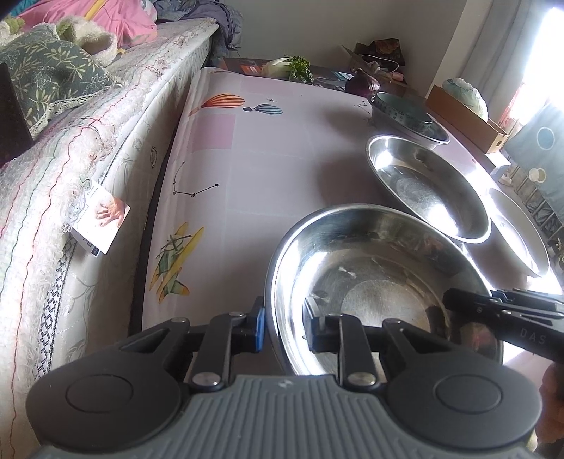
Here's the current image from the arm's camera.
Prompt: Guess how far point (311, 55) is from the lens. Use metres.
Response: 1.61m.

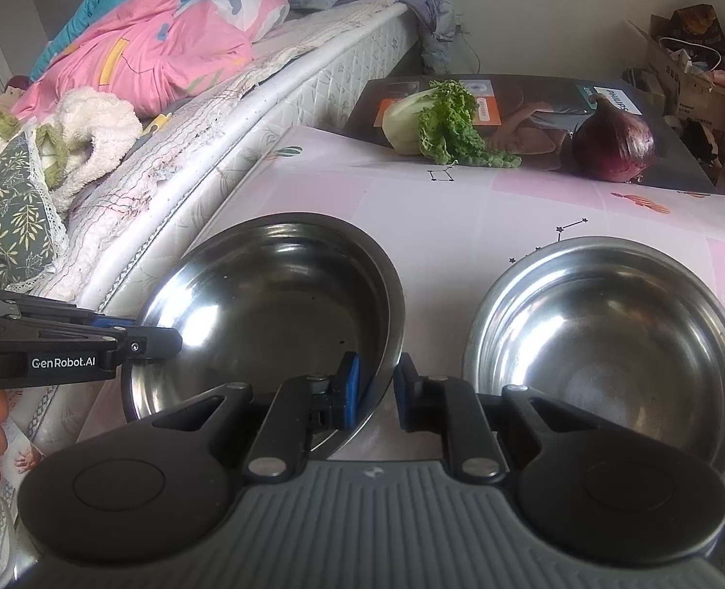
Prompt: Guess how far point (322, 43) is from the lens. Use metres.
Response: 0.62m.

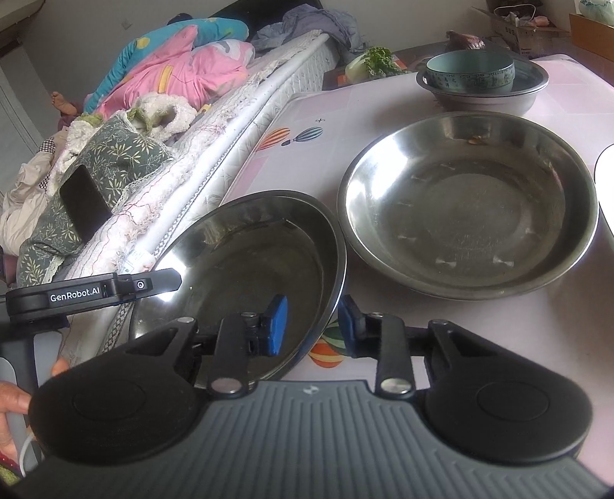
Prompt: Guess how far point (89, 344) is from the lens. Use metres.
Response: 0.29m.

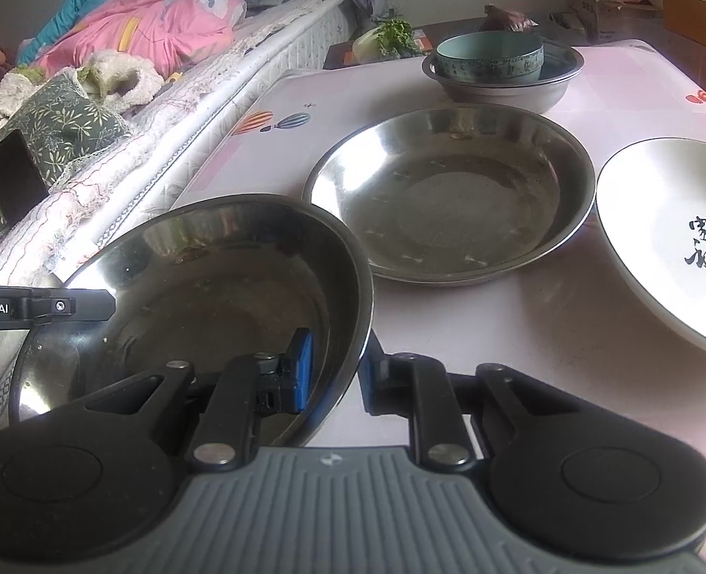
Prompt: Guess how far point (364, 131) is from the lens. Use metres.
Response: 0.31m.

